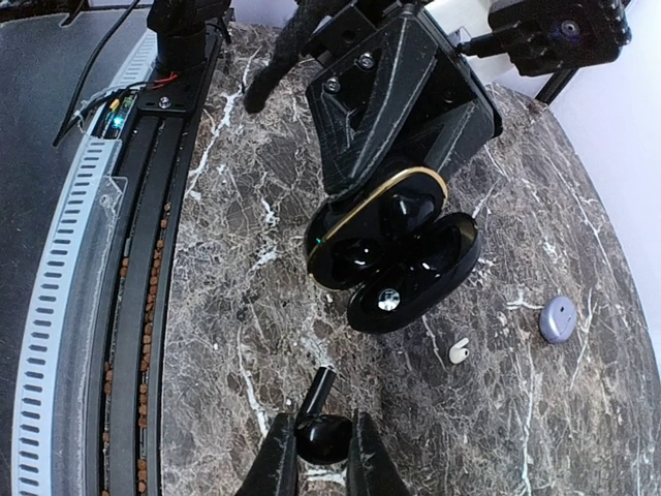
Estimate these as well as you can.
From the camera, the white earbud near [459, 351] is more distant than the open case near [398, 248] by 19 centimeters.
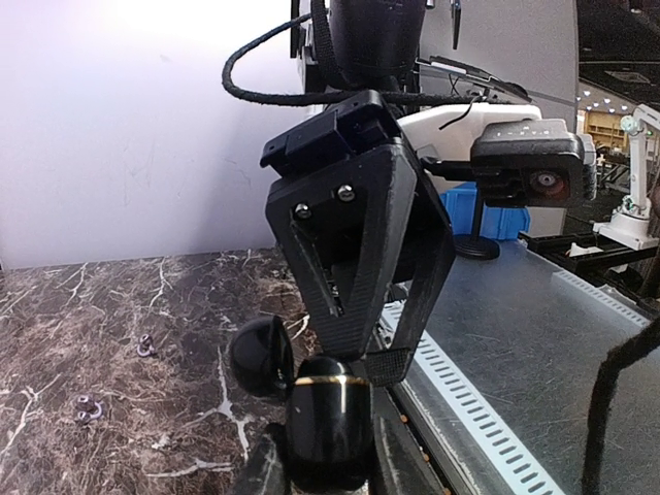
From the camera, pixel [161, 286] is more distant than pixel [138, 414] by 25 centimeters.
